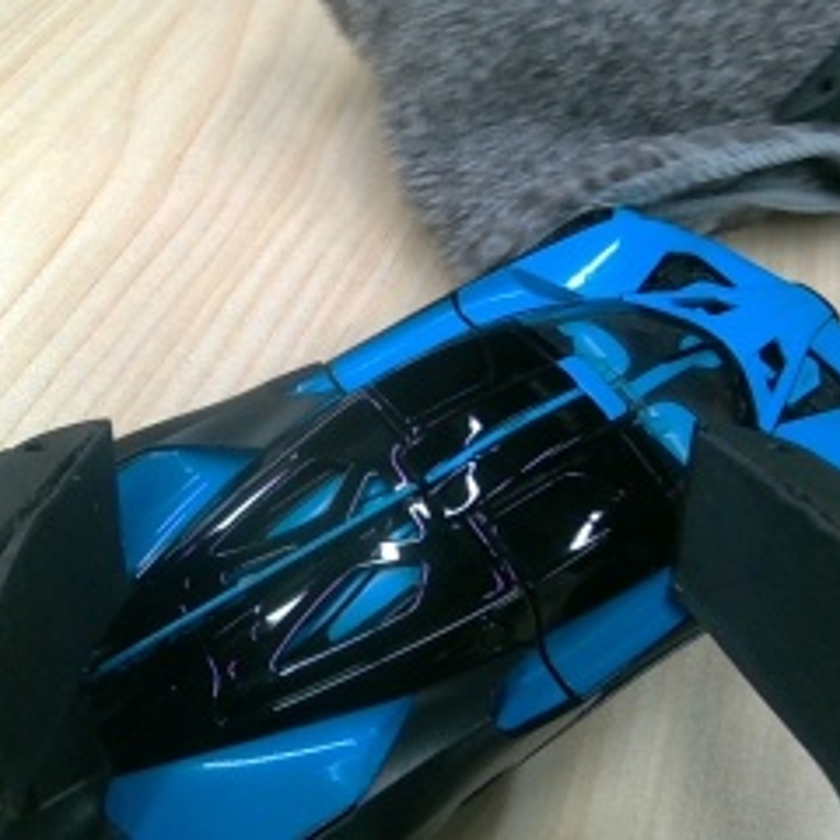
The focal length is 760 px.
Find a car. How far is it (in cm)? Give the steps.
Position in the image: (400, 519)
Endpoints: (360, 348), (547, 739)
Apparent size = √((547 − 360)² + (739 − 348)²) = 433 px
Real size ≈ 6.2 cm
Depth = focal length × real size ÷ apparent size = 760 × 6.2 ÷ 433 = 10.9 cm
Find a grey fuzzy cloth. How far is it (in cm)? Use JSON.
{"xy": [568, 106], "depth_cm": 15.5}
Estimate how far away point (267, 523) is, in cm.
10.2
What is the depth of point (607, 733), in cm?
11.4
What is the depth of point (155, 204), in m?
0.175
